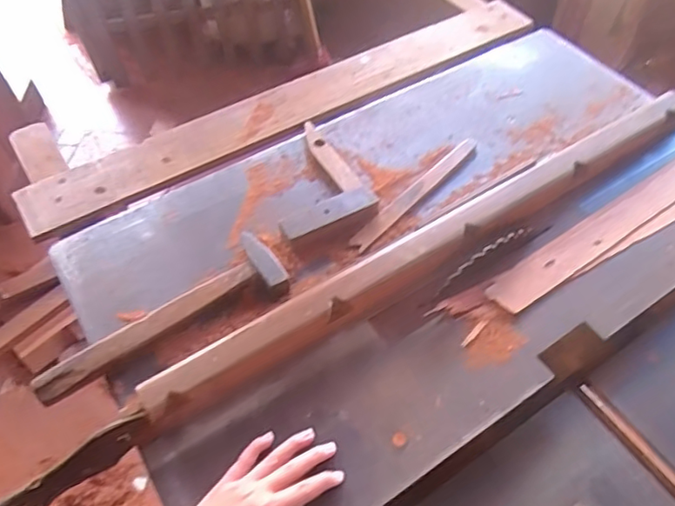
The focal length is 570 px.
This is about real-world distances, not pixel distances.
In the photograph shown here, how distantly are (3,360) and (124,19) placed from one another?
47.53 inches

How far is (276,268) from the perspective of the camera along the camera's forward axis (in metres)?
0.685

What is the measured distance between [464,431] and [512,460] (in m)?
0.073

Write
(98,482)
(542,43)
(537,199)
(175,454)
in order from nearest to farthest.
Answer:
(175,454) < (537,199) < (542,43) < (98,482)

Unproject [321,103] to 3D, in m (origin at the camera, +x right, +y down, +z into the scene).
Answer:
(-0.025, -0.234, 0.901)

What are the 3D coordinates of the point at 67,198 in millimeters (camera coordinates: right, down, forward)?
(-369, -75, 807)

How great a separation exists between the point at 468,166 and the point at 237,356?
43.3cm

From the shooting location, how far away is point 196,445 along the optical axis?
0.589 m

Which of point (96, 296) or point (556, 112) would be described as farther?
point (556, 112)

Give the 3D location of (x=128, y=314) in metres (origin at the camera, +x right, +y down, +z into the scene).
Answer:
(-0.241, 0.071, 0.676)

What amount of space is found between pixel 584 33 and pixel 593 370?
70.14 inches

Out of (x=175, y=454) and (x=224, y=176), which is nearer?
(x=175, y=454)

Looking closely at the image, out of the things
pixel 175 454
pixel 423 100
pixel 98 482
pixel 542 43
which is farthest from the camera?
pixel 98 482

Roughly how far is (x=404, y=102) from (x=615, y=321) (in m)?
0.464

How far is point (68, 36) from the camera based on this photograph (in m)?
2.262

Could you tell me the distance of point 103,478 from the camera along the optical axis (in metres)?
1.320

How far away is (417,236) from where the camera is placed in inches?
27.33

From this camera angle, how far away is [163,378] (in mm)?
592

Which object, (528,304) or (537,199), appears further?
(537,199)

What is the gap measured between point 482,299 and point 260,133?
0.424m

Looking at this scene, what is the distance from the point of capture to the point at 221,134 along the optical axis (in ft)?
2.860

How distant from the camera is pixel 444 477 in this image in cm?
60.2

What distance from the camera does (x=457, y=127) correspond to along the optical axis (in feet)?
2.845
